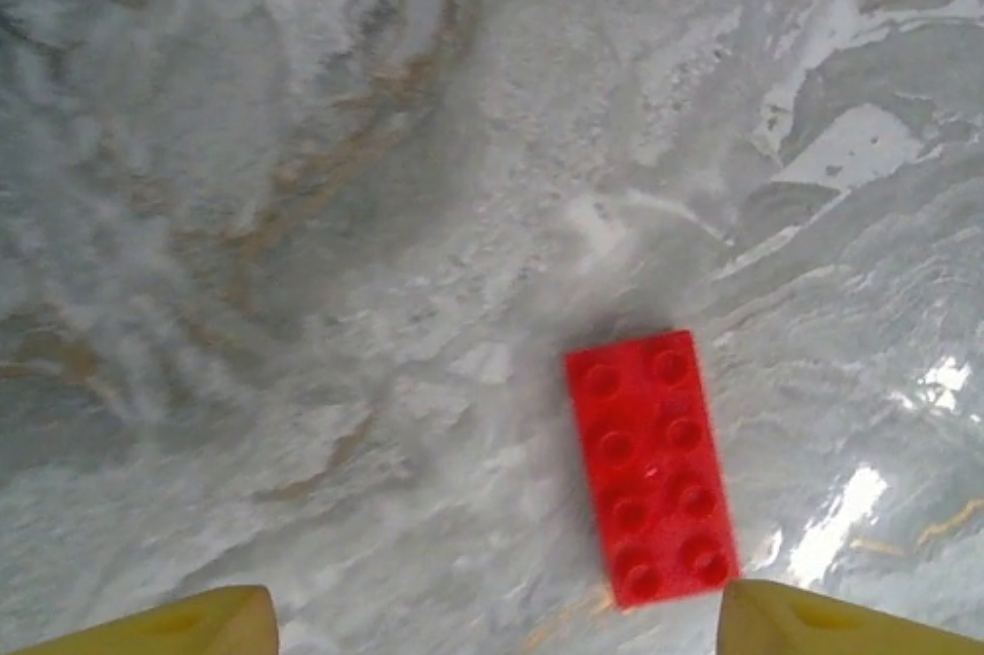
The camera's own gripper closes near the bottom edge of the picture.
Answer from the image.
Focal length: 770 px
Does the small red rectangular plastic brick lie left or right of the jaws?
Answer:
right
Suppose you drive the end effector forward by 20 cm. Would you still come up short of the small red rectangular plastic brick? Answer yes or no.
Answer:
no
